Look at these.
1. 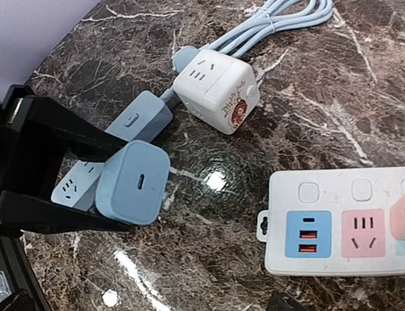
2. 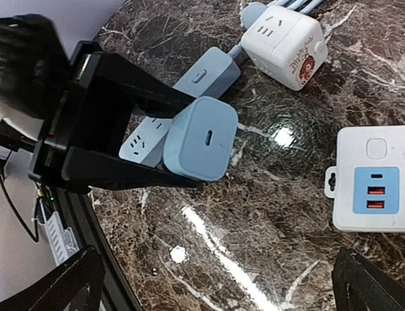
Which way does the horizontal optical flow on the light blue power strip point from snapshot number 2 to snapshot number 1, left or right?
left
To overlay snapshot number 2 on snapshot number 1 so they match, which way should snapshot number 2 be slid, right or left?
left
